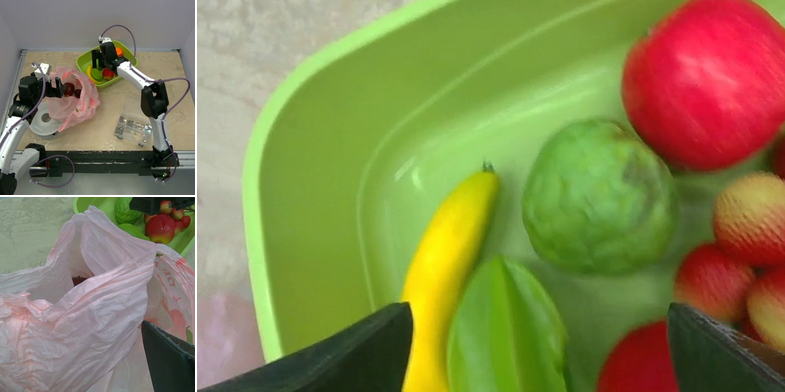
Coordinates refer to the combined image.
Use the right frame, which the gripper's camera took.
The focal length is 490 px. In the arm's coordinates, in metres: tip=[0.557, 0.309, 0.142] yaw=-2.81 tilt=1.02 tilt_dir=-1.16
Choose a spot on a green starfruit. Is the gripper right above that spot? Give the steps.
Green starfruit: at (510, 365)
Spot straight below the gripper: (559, 324)
Gap right in the image ≈ -0.021 m
Gap up in the image ≈ -0.018 m
Image right, in the arm's axes = (cos(yaw), sin(yaw)) = (cos(-2.81), sin(-2.81)) = (-0.946, -0.326)
Image up, in the arm's axes = (-sin(yaw), cos(yaw)) = (0.326, -0.946)
Move = gap right * image right + gap up * image up = -0.021 * (-0.946, -0.326) + (-0.018) * (0.326, -0.946) = (0.014, 0.024) m
Goal = tip + move = (0.557, 0.309) + (0.014, 0.024) = (0.571, 0.333) m
Distance to move = sqrt(0.014^2 + 0.024^2) = 0.028 m
Lined up (within 0.02 m)? 0.028 >= 0.02, so no
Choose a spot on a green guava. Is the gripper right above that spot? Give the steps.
Green guava: at (598, 196)
Spot straight below the gripper: (559, 324)
Gap right in the image ≈ 0.019 m
Gap up in the image ≈ 0.049 m
Image right, in the arm's axes = (cos(yaw), sin(yaw)) = (cos(-2.81), sin(-2.81)) = (-0.946, -0.326)
Image up, in the arm's axes = (-sin(yaw), cos(yaw)) = (0.326, -0.946)
Move = gap right * image right + gap up * image up = 0.019 * (-0.946, -0.326) + 0.049 * (0.326, -0.946) = (-0.002, -0.053) m
Goal = tip + move = (0.557, 0.309) + (-0.002, -0.053) = (0.555, 0.256) m
Distance to move = sqrt((-0.002)^2 + (-0.053)^2) = 0.053 m
Lined up (within 0.02 m)? 0.053 >= 0.02, so no
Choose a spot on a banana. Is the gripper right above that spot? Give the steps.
Banana: at (438, 282)
Spot straight below the gripper: (559, 324)
Gap right in the image ≈ -0.059 m
Gap up in the image ≈ 0.020 m
Image right, in the arm's axes = (cos(yaw), sin(yaw)) = (cos(-2.81), sin(-2.81)) = (-0.946, -0.326)
Image up, in the arm's axes = (-sin(yaw), cos(yaw)) = (0.326, -0.946)
Move = gap right * image right + gap up * image up = -0.059 * (-0.946, -0.326) + 0.020 * (0.326, -0.946) = (0.062, 0.000) m
Goal = tip + move = (0.557, 0.309) + (0.062, 0.000) = (0.619, 0.309) m
Distance to move = sqrt(0.062^2 + 0.000^2) = 0.062 m
Lined up (within 0.02 m)? 0.062 >= 0.02, so no
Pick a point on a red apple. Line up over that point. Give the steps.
Red apple: at (714, 76)
Spot straight below the gripper: (559, 324)
Gap right in the image ≈ 0.066 m
Gap up in the image ≈ 0.096 m
Image right, in the arm's axes = (cos(yaw), sin(yaw)) = (cos(-2.81), sin(-2.81)) = (-0.946, -0.326)
Image up, in the arm's axes = (-sin(yaw), cos(yaw)) = (0.326, -0.946)
Move = gap right * image right + gap up * image up = 0.066 * (-0.946, -0.326) + 0.096 * (0.326, -0.946) = (-0.031, -0.112) m
Goal = tip + move = (0.557, 0.309) + (-0.031, -0.112) = (0.526, 0.197) m
Distance to move = sqrt((-0.031)^2 + (-0.112)^2) = 0.116 m
Lined up to begin with (within 0.02 m)? 0.116 >= 0.02, so no
